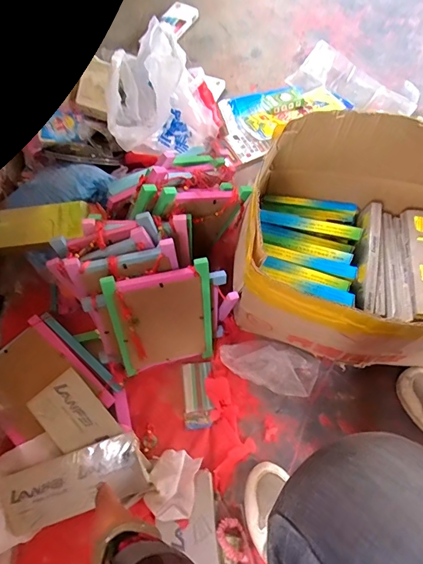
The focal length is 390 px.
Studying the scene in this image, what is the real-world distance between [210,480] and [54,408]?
0.884ft

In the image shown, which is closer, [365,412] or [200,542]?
[200,542]

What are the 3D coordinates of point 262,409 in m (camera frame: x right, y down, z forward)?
(0.089, 0.221, 0.673)

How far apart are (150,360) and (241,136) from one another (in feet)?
1.947

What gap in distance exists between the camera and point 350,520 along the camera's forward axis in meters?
0.214

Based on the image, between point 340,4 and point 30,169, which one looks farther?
point 340,4

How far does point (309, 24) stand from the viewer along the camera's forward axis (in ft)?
4.034

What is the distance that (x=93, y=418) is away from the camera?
2.052ft

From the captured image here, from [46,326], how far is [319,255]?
1.641ft

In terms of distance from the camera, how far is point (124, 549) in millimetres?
383

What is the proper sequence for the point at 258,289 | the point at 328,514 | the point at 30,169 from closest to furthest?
the point at 328,514 < the point at 258,289 < the point at 30,169

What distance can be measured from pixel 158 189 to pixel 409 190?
0.473 m

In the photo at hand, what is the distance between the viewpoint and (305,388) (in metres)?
0.672

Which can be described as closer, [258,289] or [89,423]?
[258,289]

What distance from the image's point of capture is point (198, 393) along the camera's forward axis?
675 millimetres

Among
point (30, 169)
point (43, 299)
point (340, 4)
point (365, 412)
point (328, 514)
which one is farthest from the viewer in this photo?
point (340, 4)

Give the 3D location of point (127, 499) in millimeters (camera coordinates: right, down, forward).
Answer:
(-125, 325, 582)

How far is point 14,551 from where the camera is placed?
58.3 centimetres

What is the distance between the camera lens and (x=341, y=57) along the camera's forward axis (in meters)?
1.031

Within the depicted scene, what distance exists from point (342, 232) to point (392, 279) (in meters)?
0.121

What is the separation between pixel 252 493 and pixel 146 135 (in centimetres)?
67.8

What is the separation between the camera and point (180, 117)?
2.826ft

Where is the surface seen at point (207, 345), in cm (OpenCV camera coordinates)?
(-0.7, 11.1, 68.1)
